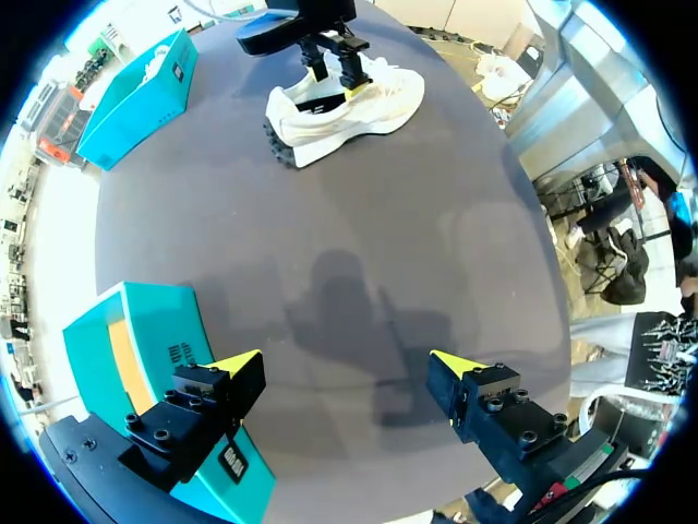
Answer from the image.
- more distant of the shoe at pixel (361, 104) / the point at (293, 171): the point at (293, 171)
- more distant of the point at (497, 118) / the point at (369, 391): the point at (497, 118)
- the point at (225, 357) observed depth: 0.286 m
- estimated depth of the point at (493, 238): 0.317 m
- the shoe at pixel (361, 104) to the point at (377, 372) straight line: 0.363 m
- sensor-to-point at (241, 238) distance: 0.306 m
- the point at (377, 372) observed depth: 0.291 m
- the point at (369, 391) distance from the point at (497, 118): 1.280 m
